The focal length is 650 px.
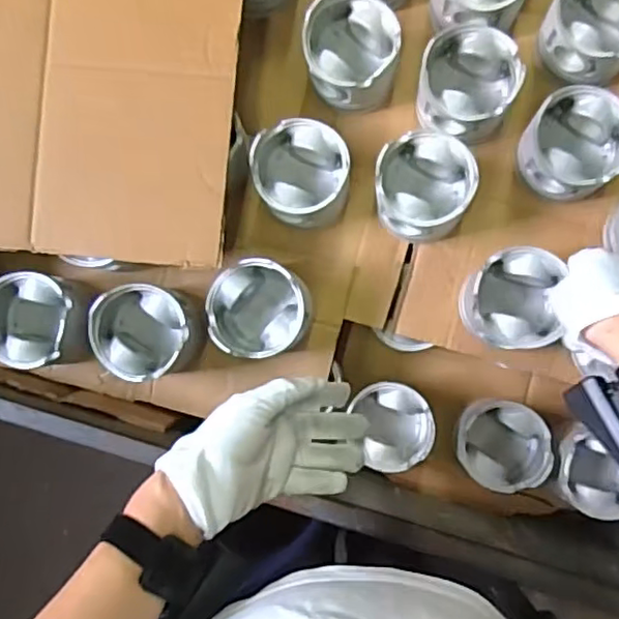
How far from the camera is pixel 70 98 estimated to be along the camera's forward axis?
1.976 feet

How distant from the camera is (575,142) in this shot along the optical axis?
0.639 meters

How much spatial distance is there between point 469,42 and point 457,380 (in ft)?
1.179

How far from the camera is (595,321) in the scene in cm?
46.5

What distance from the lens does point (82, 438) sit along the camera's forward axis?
2.002 ft

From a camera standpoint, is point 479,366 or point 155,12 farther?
point 479,366

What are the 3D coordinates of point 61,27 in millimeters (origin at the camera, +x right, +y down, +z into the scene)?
(-228, -259, 597)

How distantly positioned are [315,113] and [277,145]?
67mm

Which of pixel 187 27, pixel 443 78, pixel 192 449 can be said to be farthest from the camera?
pixel 443 78

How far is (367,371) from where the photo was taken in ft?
2.521

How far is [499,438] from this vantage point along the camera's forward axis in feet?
2.342

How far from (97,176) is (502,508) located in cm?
55.1

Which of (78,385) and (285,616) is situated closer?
(285,616)

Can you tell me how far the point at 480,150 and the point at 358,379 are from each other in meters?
0.292

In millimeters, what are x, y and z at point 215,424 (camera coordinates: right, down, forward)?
(-67, 82, 461)

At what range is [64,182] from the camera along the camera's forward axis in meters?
0.611

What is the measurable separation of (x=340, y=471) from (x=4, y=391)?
0.346 meters

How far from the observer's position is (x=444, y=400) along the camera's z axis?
2.472 ft

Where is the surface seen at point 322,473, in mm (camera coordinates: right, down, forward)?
(11, 134, 529)

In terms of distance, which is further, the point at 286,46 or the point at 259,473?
the point at 286,46

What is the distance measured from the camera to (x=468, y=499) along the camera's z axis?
732 mm

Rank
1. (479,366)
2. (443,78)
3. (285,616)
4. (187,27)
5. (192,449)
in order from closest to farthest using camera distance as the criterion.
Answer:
(285,616) < (192,449) < (187,27) < (443,78) < (479,366)

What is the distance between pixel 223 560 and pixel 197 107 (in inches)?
15.27
